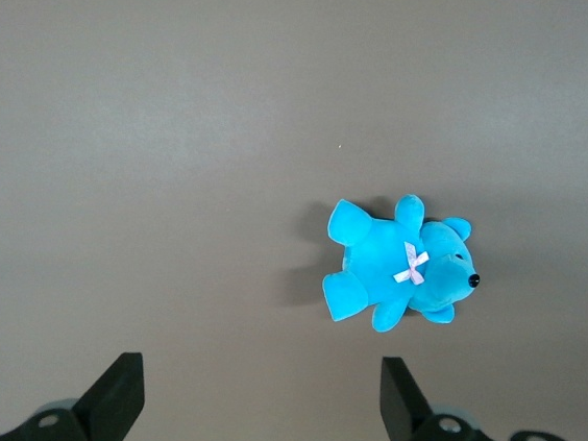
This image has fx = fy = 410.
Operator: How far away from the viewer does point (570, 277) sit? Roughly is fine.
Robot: 546 mm
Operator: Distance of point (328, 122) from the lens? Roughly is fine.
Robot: 523 mm
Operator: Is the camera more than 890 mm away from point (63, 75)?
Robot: no
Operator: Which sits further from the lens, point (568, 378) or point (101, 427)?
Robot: point (568, 378)
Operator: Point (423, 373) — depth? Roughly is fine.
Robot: 582 mm
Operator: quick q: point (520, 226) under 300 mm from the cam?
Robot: no
